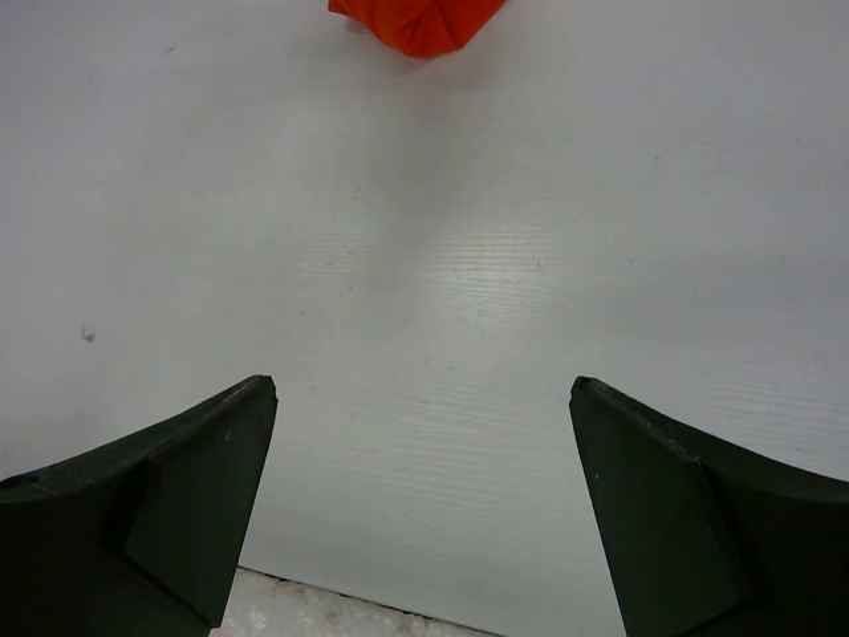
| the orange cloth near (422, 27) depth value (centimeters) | 36.2 |
